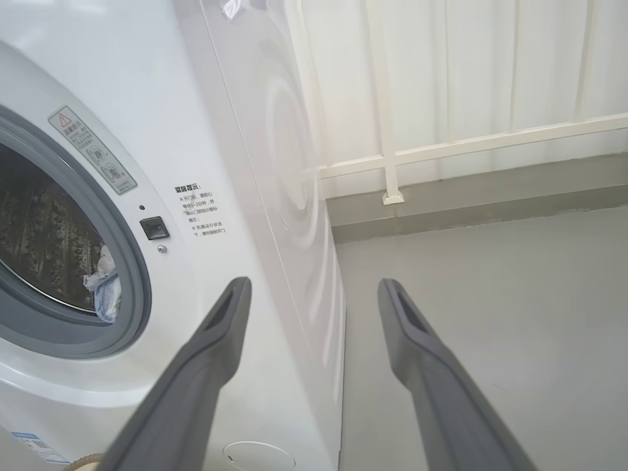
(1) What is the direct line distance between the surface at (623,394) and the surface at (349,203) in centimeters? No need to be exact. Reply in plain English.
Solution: Roughly 85 cm.
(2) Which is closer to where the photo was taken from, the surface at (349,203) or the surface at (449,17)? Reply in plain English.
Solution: The surface at (449,17) is closer.
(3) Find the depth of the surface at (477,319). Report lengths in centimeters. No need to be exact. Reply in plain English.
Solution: It's about 71 cm away.
